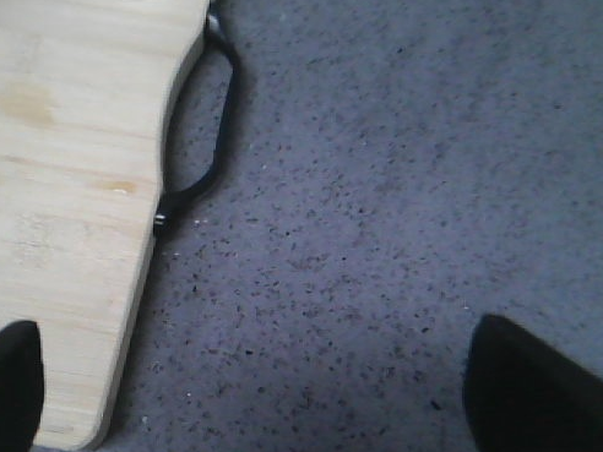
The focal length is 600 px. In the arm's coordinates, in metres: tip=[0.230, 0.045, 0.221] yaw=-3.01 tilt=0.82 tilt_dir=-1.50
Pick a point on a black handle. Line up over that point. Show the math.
Black handle: at (177, 201)
Where the gripper would land: (251, 422)
Error right in the picture ~ -0.028 m
Error up in the picture ~ 0.081 m
Picture right, in the arm's axes = (cos(yaw), sin(yaw)) = (cos(-3.01), sin(-3.01)) = (-0.991, -0.131)
Picture up, in the arm's axes = (-sin(yaw), cos(yaw)) = (0.131, -0.991)
Move = error right * picture right + error up * picture up = -0.028 * (-0.991, -0.131) + 0.081 * (0.131, -0.991) = (0.038, -0.077) m
Goal = tip + move = (0.230, 0.045) + (0.038, -0.077) = (0.268, -0.032) m
Distance to move = sqrt(0.038**2 + (-0.077)**2) = 0.086 m
Lined up already (within 0.02 m)? 0.086 >= 0.02, so no
